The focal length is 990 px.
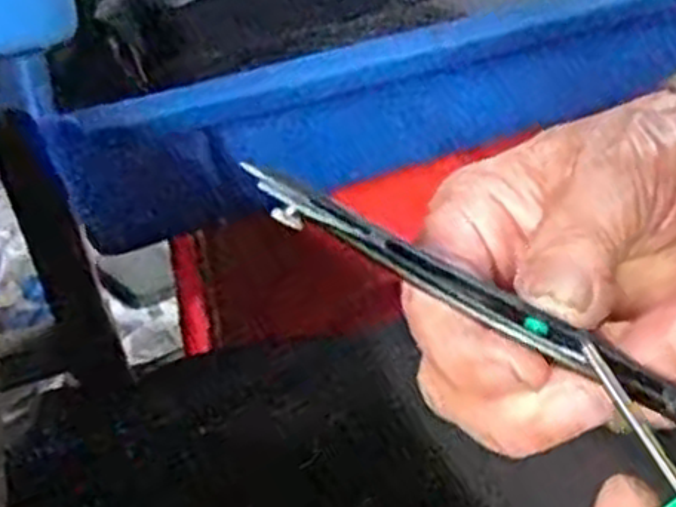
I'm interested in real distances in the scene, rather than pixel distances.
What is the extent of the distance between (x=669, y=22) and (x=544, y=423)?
293 millimetres

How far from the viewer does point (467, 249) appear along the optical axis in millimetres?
236

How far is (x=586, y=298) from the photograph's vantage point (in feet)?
0.685

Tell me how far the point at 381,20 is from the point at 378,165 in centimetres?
16.7

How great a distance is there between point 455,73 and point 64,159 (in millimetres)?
161

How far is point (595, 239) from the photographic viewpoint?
0.218 m

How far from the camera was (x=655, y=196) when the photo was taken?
0.765 ft

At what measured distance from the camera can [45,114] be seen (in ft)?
1.271

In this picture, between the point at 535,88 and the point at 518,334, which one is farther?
the point at 535,88

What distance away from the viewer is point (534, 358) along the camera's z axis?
7.87 inches

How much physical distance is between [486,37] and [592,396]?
0.784 feet

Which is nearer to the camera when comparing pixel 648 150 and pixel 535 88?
pixel 648 150

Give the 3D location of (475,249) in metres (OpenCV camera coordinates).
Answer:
(0.033, -0.001, 0.236)

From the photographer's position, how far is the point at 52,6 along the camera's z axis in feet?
0.896

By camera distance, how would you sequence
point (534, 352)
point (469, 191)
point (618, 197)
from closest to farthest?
point (534, 352) → point (618, 197) → point (469, 191)

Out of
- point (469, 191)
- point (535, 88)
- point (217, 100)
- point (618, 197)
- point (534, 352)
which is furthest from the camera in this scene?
point (535, 88)

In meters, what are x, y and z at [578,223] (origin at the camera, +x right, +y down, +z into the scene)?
(0.055, -0.007, 0.224)

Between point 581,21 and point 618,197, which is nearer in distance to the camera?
point 618,197

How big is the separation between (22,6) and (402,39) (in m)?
0.169

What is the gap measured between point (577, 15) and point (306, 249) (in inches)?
7.33

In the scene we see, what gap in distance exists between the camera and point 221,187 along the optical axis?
0.419 metres

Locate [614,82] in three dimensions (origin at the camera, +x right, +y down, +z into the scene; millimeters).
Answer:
(131, -81, 455)

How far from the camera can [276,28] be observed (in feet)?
1.822
